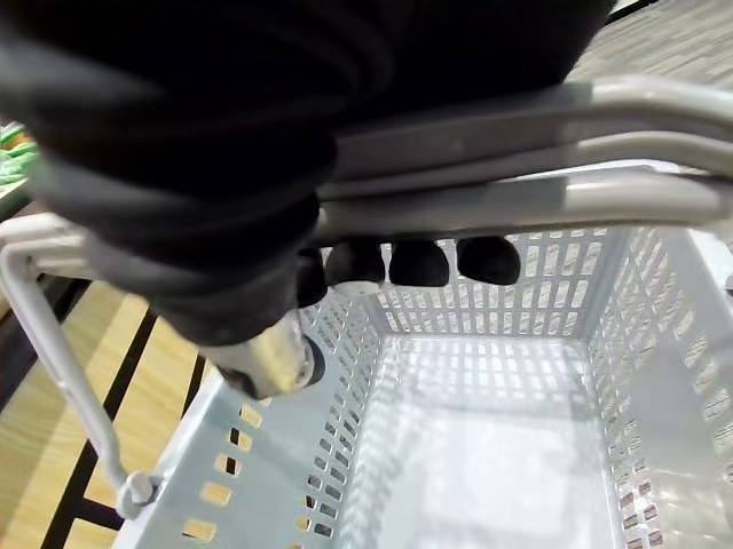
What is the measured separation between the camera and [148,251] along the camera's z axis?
0.055m

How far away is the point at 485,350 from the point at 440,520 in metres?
0.161

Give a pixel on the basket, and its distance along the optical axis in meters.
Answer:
(664,376), 0.193 meters

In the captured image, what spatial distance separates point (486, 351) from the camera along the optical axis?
35.7 cm

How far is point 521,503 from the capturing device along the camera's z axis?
0.889ft

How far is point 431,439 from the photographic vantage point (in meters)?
0.319

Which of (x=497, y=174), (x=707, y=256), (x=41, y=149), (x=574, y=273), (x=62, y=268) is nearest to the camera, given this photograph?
(x=41, y=149)

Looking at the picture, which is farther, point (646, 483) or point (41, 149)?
point (646, 483)

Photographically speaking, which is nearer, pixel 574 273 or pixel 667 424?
pixel 667 424

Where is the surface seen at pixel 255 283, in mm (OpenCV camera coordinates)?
(-18, -1, 62)

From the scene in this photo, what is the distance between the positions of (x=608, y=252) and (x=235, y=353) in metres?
0.280

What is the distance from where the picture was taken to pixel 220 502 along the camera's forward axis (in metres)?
0.185

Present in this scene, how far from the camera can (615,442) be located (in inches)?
10.09

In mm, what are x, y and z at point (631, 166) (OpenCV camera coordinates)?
(51, -23, 64)

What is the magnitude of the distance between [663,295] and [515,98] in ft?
0.667

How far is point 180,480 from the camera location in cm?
16.6

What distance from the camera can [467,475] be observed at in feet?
0.965
